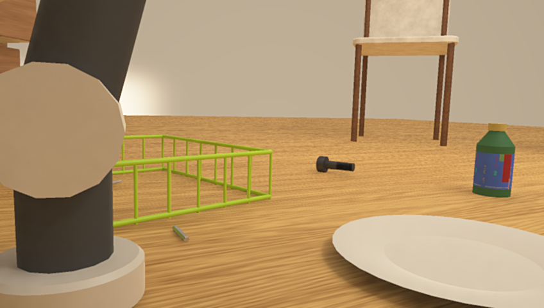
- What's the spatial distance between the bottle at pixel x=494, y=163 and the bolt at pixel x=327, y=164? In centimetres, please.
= 34.0
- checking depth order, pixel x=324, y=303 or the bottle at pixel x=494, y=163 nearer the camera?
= pixel x=324, y=303
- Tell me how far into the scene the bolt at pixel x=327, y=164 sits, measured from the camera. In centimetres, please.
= 93.3
